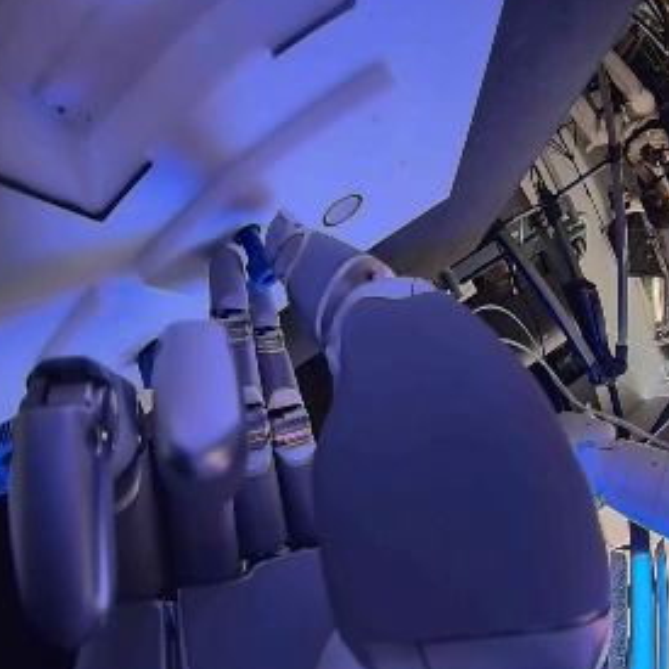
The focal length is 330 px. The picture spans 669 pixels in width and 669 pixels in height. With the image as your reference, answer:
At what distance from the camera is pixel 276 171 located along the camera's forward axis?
11.1 cm

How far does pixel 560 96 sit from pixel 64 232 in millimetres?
287

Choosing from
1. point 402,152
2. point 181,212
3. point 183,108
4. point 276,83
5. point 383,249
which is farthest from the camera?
point 383,249

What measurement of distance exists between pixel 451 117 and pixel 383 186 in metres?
0.047

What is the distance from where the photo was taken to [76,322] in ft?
0.374

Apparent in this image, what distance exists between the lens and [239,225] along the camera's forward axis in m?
0.126

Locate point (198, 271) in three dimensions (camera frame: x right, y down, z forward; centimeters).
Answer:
(-6.0, -2.3, 13.7)

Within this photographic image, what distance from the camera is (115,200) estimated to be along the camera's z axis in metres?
0.062

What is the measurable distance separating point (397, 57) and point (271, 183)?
57 millimetres

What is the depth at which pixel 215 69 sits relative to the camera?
55 millimetres

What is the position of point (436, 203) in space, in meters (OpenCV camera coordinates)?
(0.081, -0.084, 0.247)

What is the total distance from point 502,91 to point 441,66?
2.56 inches

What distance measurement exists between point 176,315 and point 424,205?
0.183m

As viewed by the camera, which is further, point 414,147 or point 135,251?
point 414,147

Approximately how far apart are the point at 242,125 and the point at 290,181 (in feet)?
0.109

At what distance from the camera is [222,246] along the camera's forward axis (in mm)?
130

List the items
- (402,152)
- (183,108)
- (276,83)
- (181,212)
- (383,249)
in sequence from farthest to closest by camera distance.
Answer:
(383,249) > (402,152) > (181,212) > (276,83) > (183,108)

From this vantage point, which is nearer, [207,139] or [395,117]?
[207,139]

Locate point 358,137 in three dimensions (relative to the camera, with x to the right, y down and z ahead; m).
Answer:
(0.009, -0.062, 0.120)

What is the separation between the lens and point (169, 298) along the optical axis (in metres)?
0.143

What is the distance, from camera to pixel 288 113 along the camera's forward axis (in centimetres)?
9.4

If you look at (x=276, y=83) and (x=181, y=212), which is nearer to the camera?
(x=276, y=83)

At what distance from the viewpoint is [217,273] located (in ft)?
0.402
